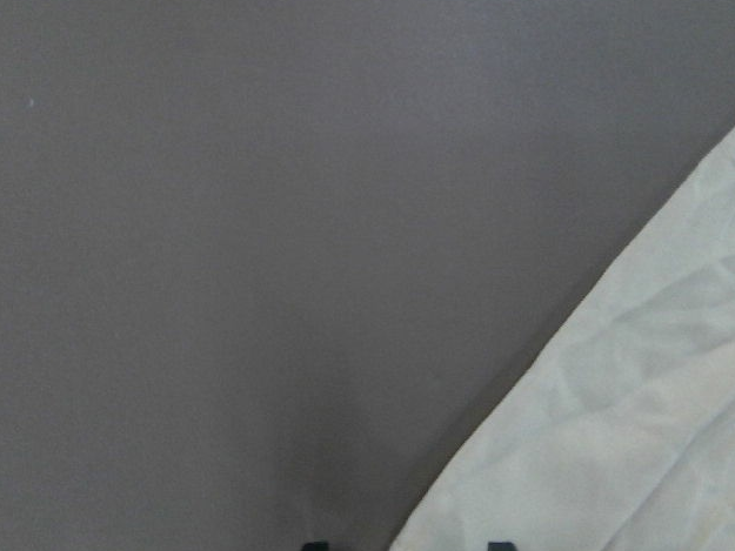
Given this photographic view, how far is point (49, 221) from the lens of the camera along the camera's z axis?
0.151 metres

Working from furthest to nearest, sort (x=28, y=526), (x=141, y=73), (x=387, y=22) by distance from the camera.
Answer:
1. (x=387, y=22)
2. (x=141, y=73)
3. (x=28, y=526)

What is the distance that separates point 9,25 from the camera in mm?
154

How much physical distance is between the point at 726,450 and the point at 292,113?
0.602 ft

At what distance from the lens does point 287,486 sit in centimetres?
15.6

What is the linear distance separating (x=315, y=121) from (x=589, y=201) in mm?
98

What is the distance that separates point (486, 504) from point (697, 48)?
0.188m

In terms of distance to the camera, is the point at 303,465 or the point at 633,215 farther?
the point at 633,215

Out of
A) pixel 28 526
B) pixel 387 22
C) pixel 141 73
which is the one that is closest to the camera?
pixel 28 526

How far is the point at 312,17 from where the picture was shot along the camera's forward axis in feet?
0.576

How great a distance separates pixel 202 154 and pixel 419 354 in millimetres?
89

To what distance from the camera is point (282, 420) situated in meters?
0.158

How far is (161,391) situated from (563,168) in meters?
0.148

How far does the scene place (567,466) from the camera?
0.551 feet

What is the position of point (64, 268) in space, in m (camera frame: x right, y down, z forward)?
(-0.083, -0.002, 0.150)

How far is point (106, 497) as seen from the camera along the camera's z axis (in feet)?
0.477

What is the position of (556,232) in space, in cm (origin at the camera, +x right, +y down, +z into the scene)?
(6.5, -1.5, 18.6)

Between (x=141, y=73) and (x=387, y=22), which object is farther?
(x=387, y=22)

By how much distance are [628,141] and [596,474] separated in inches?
4.58

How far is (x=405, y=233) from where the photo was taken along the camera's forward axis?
0.174 meters

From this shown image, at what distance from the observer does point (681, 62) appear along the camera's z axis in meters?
0.208

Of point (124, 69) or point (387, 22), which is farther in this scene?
point (387, 22)

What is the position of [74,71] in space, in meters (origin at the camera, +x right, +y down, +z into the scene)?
(-0.084, -0.059, 0.157)
